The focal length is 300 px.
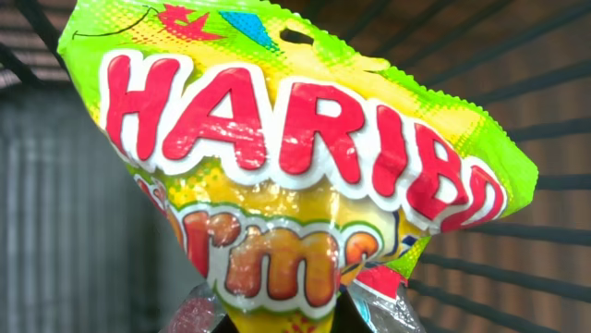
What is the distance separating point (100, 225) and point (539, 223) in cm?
30.6

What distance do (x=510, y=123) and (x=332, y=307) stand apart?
0.737 feet

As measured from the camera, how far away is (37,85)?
21.9 centimetres

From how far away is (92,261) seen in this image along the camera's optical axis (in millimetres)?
210

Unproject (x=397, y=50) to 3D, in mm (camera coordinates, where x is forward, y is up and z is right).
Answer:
(228, 89, 77)

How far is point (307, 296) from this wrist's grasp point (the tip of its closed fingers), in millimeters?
42

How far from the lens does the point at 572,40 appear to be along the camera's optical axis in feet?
0.566

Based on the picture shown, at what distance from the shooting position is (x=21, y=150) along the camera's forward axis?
0.204 metres

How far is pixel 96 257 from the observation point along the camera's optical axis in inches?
8.31

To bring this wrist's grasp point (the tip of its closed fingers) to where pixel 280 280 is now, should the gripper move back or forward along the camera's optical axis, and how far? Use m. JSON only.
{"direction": "back", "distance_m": 0.041}

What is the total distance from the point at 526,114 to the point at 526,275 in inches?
4.45

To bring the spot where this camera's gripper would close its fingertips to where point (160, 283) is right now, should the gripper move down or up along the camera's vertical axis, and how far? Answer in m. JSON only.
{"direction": "down", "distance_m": 0.055}

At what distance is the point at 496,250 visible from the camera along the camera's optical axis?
22.9cm

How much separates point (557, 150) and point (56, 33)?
31.9 centimetres

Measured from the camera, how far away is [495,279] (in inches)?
9.02

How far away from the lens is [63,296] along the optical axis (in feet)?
0.671

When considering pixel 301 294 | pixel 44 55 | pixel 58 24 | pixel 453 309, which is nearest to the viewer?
pixel 301 294

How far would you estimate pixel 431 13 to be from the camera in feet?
0.607

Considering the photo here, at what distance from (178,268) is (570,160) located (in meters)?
0.281

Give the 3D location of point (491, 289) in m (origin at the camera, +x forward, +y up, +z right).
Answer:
(0.231, -0.096, 0.152)

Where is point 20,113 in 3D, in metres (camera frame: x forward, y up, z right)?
(0.212, 0.038, -0.197)

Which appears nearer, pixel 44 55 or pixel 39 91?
pixel 44 55

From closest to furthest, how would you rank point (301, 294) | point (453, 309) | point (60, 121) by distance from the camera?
1. point (301, 294)
2. point (60, 121)
3. point (453, 309)

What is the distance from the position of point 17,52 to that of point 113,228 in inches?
5.01

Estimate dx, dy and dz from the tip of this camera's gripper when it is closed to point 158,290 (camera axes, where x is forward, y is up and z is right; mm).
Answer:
(132, -61, -105)

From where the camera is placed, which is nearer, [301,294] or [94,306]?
[301,294]
